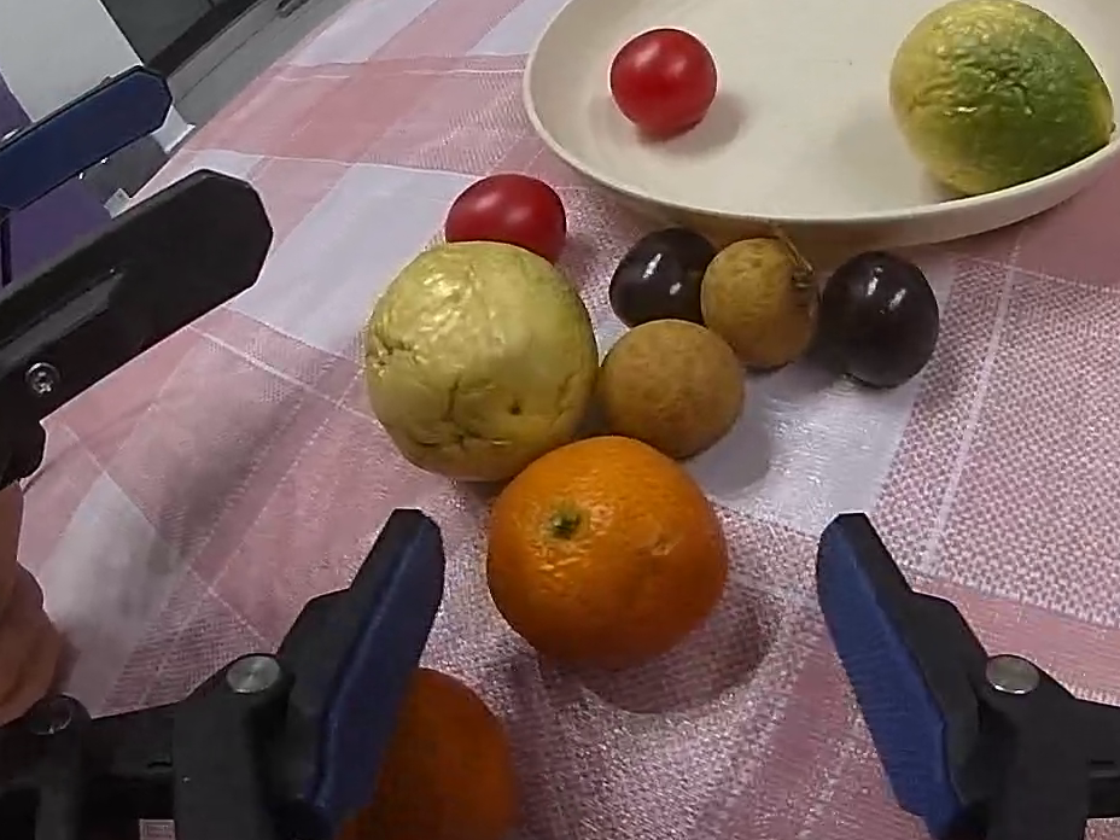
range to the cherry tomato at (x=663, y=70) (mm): 199
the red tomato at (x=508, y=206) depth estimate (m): 0.181
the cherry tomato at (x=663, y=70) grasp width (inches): 1.2
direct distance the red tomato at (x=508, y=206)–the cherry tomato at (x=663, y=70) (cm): 6.1
